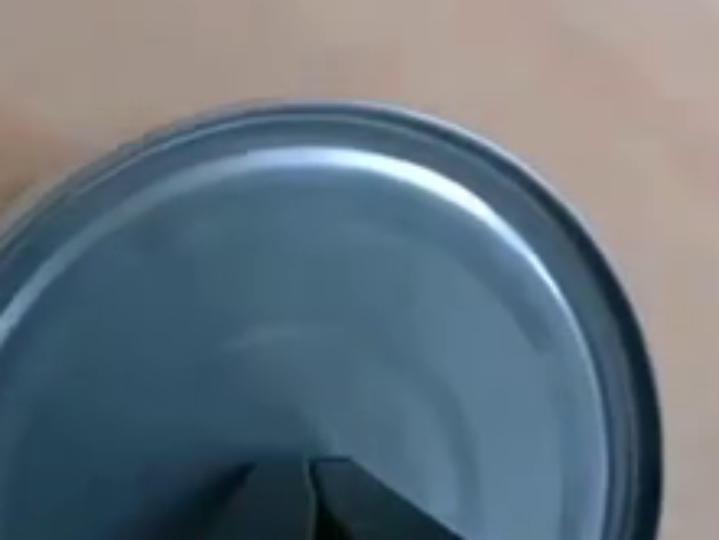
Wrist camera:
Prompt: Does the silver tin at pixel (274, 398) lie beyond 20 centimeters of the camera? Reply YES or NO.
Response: NO

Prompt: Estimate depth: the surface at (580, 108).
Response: 17.0 centimeters

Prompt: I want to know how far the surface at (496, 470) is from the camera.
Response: 13.6 centimeters

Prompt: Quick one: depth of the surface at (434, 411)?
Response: 13.1 centimeters

